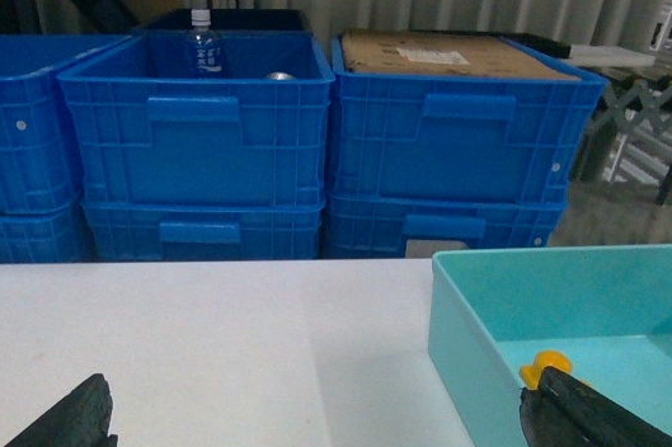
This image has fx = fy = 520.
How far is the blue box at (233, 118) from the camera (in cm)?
60.0
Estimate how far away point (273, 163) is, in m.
0.627
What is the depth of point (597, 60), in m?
1.621
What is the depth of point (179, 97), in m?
0.576
